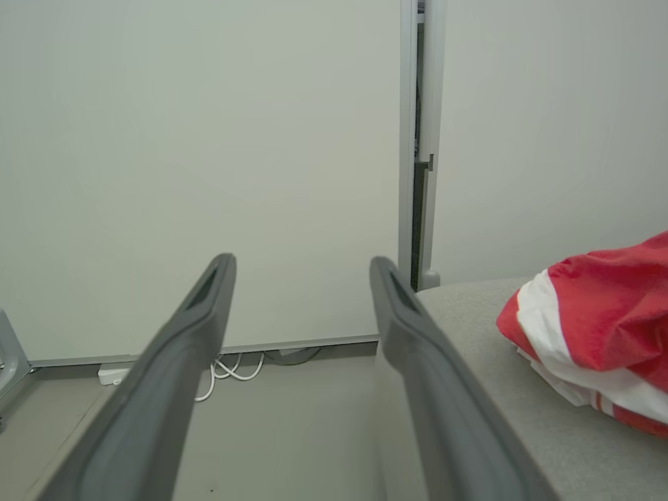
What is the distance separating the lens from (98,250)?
0.704 metres

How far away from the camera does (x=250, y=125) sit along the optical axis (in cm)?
64.2

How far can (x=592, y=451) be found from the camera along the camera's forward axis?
0.823 ft

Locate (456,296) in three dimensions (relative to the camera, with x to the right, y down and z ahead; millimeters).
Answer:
(166, 64, 482)

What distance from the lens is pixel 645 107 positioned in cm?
68.8

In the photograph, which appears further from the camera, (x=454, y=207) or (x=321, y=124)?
(x=454, y=207)

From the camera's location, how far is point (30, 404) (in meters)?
0.758

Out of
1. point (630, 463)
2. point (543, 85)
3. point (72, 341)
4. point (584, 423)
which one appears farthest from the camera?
point (72, 341)

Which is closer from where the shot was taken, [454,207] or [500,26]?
[500,26]

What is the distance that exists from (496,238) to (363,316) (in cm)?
34.5

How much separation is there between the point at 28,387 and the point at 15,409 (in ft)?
0.248

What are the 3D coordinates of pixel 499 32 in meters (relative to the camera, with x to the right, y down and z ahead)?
(0.294, -0.389, 0.618)

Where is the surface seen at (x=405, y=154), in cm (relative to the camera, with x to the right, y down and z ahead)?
(14.0, -19.2, 69.4)

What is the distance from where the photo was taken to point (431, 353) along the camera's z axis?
0.075 meters

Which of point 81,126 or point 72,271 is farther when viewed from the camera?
point 72,271

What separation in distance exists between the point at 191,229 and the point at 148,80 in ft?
0.970

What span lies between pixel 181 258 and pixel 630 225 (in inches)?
39.32

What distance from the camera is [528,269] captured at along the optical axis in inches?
32.04

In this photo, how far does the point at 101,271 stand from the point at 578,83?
3.452 feet

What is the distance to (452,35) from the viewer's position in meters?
0.615

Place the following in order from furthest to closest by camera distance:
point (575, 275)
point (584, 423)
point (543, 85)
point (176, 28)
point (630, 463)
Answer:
point (543, 85) > point (176, 28) > point (575, 275) > point (584, 423) > point (630, 463)

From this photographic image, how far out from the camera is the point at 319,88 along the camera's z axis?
2.066 ft

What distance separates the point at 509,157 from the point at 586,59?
0.700ft
